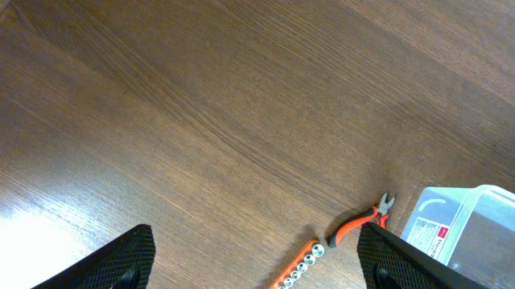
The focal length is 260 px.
Input: Relative to where the hand is now, is the handle at (x=349, y=225) left or right? Answer in a sentence.
Output: In this image, the handle at (x=349, y=225) sits on the gripper's right.
Input: Relative to where the hand is now, is the container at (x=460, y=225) left or right? Answer in a sentence.
Output: In this image, the container sits on the gripper's right.
Input: Quick check: fingertips to the container, along the approach axis, how far? Answer in a sentence.
Output: The approach-axis offset between the TCP and the container is 13.2 centimeters.
Input: What is the projected distance from the fingertips to the handle at (x=349, y=225) along the approach direction? Answer in a sentence.
Output: Ignoring sideways offset, the handle at (x=349, y=225) is ahead of the fingertips along the gripper's pointing direction by 19.9 centimeters.
